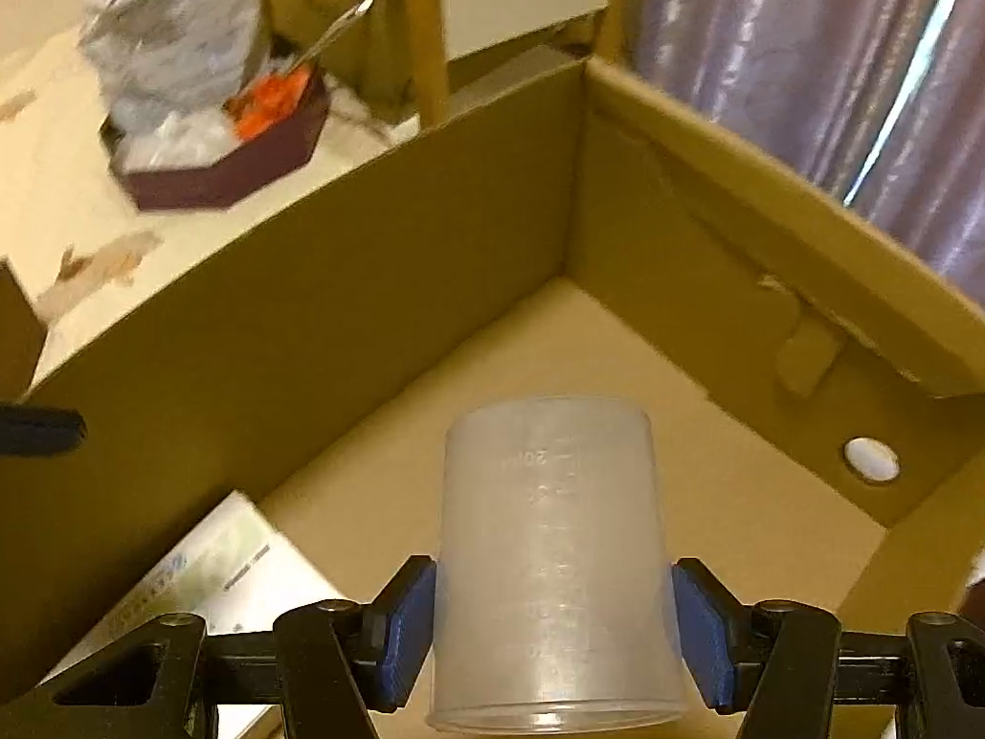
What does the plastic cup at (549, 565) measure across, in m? about 0.040 m
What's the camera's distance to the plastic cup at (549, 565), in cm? about 11.3 cm
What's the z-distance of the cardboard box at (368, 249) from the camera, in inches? about 9.2 in
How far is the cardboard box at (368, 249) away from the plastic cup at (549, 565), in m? about 0.157 m
